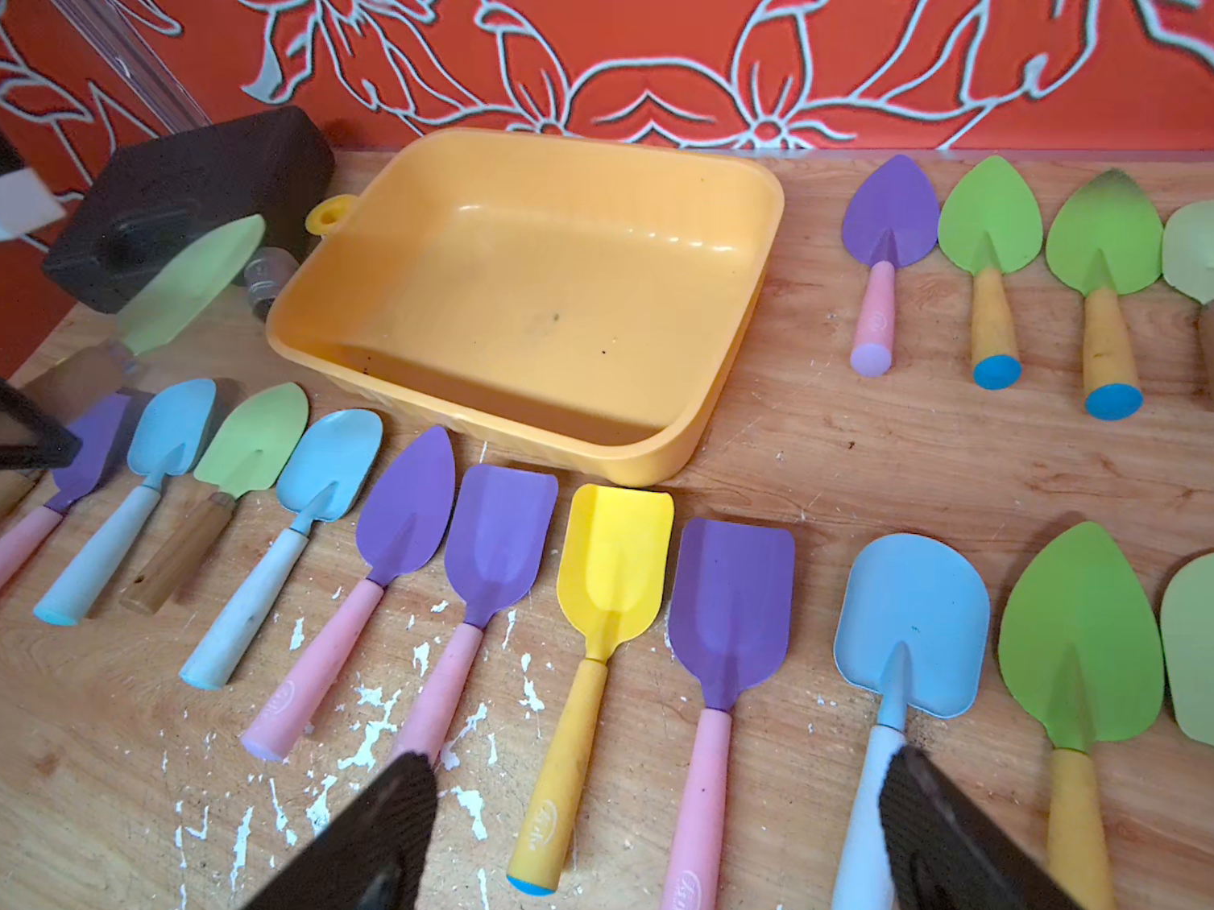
Judging by the image, how wide do you think the green blade at (990, 223) is?
=> 0.081 m
Which has the lower depth value, the green blade at (990, 223) or the yellow shovel at (619, 521)?
=> the yellow shovel
